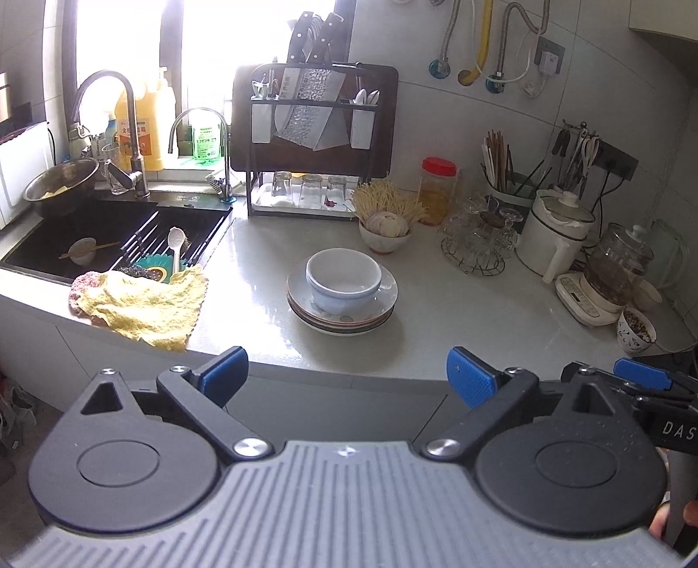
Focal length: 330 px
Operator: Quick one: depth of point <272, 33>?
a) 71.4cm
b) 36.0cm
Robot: a
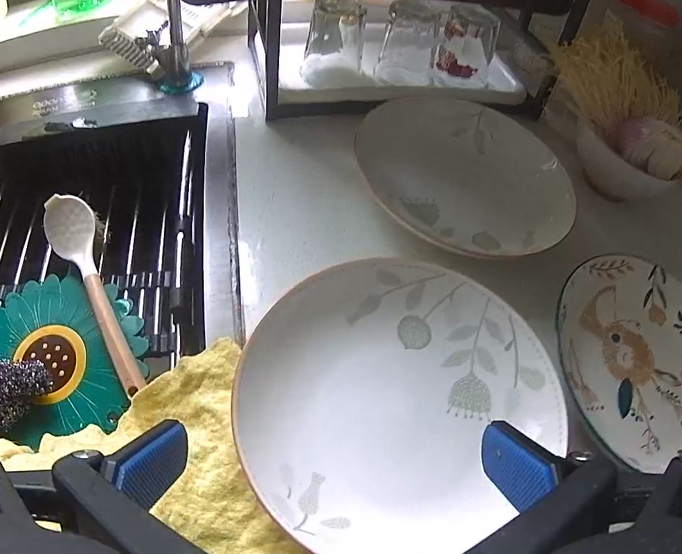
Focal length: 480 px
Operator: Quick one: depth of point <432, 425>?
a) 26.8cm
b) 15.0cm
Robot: a
